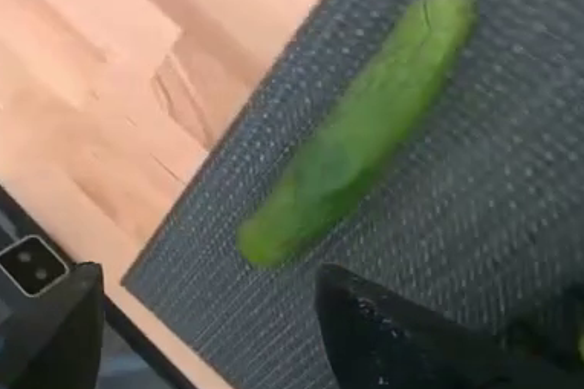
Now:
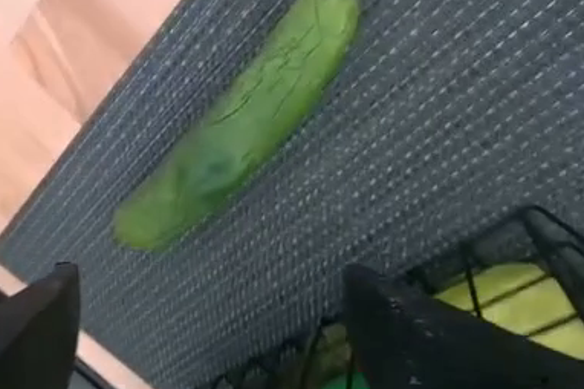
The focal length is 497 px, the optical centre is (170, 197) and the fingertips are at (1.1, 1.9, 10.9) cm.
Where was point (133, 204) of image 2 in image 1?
[255, 220]
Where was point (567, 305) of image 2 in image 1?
out of view
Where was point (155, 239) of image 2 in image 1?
[279, 259]
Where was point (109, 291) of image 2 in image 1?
[234, 318]
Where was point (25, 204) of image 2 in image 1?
[157, 231]
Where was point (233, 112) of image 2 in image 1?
[346, 111]
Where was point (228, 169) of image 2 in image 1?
[346, 169]
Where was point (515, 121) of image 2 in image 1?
out of view
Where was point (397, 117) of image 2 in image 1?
[531, 115]
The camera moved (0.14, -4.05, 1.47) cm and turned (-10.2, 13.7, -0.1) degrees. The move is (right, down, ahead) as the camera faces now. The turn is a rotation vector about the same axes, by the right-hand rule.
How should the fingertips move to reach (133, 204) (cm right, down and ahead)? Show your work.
In image 1: (255, 220)
Lens distortion: small
Corrected for the turn = (255, 220) rotated by (10.2, -13.7, 0.1) degrees = (135, 131)
Shift in y = 131 - 204 = -73 px
Pixels from centre = 131 - 197 = -66 px
Depth = (focal length * move down - pixels from centre * move ahead) / shift = (497 * (-4.05) - (-66) * 1.47) / (-73) = (-2012.85 - (-97.02)) / (-73) = -1915.83 / (-73) = 26.2 cm
Right of the camera = (x - centre x) * depth / focal length = (133 - 170) * 26.2 / 497 = -2.0 cm
Down from the camera = (y - centre y) * depth / focal length = (204 - 197) * 26.2 / 497 = 0.4 cm
From the fingertips = (right, down, depth) - fingertips = (-2.0, 0.4, 26.2) - (1.1, 1.9, 10.9) = (-3.1, -1.5, 15.3) cm
Is that point where the fingertips would close? no
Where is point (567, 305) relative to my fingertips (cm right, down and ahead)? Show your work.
In image 1: out of view, so can't triangulate
Depth: about 20.0 cm
Right of the camera: about 16.2 cm
Down from the camera: about 4.4 cm
From the fingertips = (right, down, depth) - fingertips = (16.2, 4.4, 20.0) - (1.1, 1.9, 10.9) = (15.1, 2.5, 9.1) cm
Is that point where the fingertips would close? no
